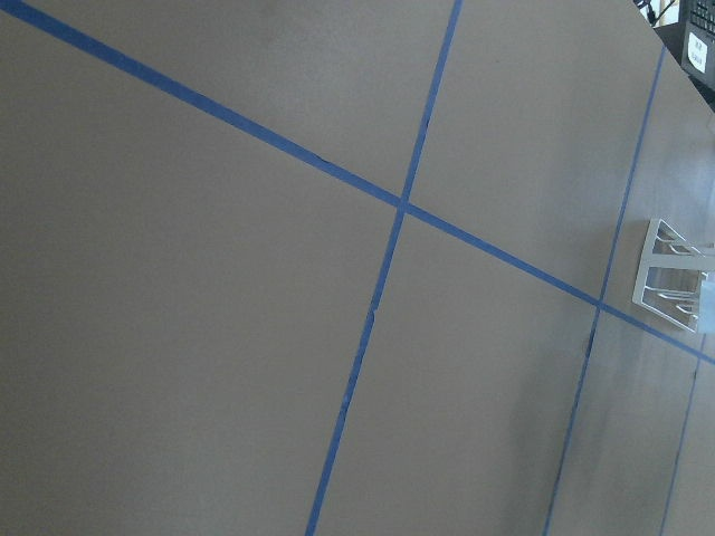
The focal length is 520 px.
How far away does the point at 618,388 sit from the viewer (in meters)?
0.782

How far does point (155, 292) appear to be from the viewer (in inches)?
14.10

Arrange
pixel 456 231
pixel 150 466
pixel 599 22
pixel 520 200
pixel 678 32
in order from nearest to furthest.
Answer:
pixel 150 466, pixel 456 231, pixel 520 200, pixel 599 22, pixel 678 32

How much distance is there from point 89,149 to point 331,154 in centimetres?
18.3

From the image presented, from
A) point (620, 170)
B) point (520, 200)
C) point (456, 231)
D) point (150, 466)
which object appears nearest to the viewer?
point (150, 466)

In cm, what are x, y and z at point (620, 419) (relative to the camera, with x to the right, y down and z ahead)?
(40.3, 22.8, 79.6)

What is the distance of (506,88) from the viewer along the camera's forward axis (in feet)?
1.834

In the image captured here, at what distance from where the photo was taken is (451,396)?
1.821 feet

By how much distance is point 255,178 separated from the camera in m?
0.394

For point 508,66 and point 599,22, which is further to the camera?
point 599,22

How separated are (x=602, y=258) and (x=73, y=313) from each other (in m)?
0.648

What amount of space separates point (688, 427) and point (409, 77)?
0.889 metres

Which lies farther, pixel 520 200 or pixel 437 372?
pixel 520 200

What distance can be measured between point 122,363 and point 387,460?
27.3 cm

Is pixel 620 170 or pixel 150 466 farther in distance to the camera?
pixel 620 170

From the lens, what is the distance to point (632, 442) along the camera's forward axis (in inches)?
32.72

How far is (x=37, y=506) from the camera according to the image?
326 millimetres

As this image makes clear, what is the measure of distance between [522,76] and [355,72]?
232 millimetres

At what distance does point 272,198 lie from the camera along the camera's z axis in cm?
40.4

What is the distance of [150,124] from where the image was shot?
1.132 ft

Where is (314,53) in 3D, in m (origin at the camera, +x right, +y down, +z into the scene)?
(-0.035, -0.174, 0.415)

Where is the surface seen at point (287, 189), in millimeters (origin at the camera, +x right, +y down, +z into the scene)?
(-56, -65, 412)

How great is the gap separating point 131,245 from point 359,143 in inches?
8.11
